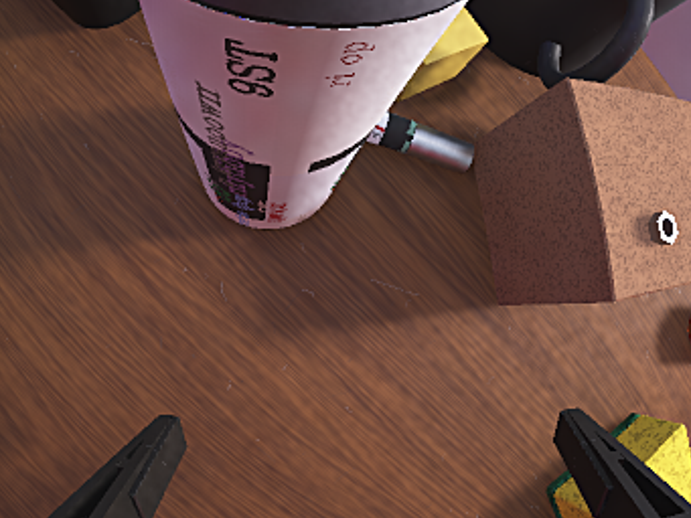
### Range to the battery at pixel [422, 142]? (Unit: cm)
17.3 centimeters

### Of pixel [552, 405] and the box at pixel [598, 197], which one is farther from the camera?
pixel [552, 405]

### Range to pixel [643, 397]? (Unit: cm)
20.0 centimeters

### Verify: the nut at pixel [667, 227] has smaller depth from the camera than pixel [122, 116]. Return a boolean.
true

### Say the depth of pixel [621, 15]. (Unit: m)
0.142 meters

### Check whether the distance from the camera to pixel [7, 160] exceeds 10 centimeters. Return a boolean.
true

